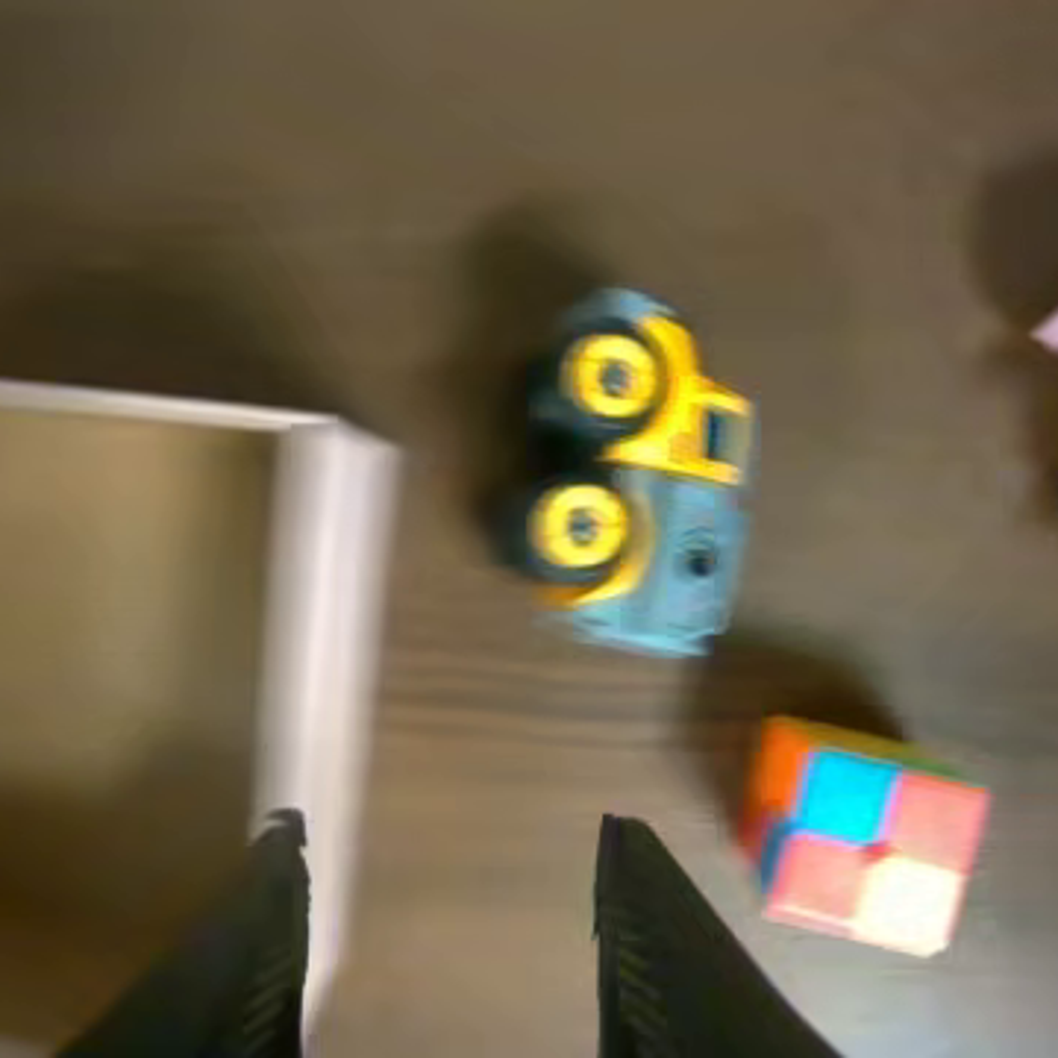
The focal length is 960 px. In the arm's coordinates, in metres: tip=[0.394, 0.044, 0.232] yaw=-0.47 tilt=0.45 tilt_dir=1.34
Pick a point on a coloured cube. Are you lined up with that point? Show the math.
Coloured cube: pixel (865, 821)
Spot straight below the gripper: (504, 629)
Offset right in the image ≈ 0.105 m
Offset up in the image ≈ -0.048 m
Image right, in the arm's axes = (cos(yaw), sin(yaw)) = (cos(-0.47), sin(-0.47)) = (0.892, -0.453)
Image up, in the arm's axes = (-sin(yaw), cos(yaw)) = (0.453, 0.892)
Move = offset right × image right + offset up × image up = 0.105 × (0.892, -0.453) + (-0.048) × (0.453, 0.892) = (0.072, -0.090) m
Target = tip + move = (0.394, 0.044) + (0.072, -0.090) = (0.466, -0.046) m
Length of the move = √(0.072² + (-0.090)²) = 0.115 m
Lined up (within 0.02 m)? 0.115 ≥ 0.02, so no
